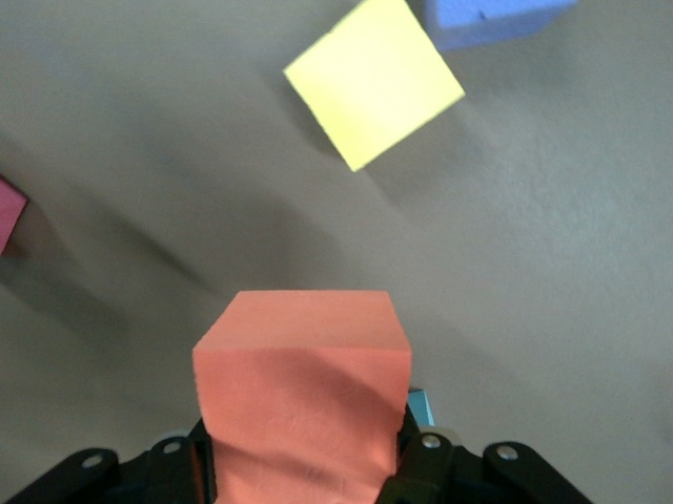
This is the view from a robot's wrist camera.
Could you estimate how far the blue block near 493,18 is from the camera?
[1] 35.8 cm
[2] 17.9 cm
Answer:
2
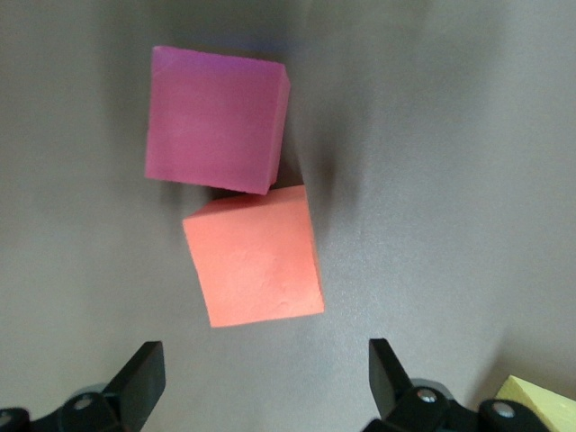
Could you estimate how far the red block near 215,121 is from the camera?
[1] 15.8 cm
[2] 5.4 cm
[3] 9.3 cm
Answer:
1
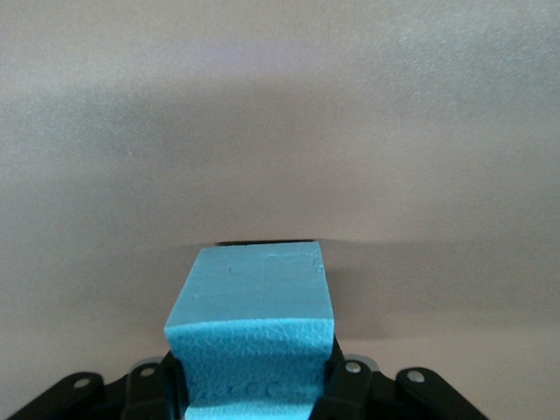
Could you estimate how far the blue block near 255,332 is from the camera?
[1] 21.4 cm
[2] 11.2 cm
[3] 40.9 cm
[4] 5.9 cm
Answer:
2
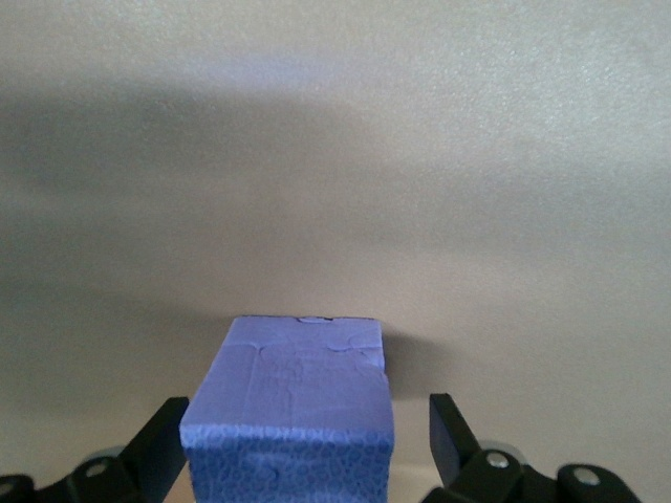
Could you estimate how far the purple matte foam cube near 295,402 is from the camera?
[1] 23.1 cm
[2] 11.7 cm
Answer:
2
